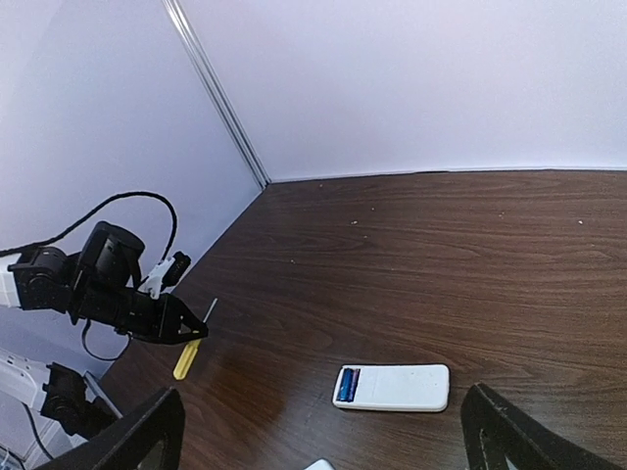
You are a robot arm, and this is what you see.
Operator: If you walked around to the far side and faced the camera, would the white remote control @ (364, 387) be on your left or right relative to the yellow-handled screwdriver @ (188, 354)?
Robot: left
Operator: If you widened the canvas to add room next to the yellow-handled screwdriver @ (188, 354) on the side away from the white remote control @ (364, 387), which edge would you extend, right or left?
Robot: left
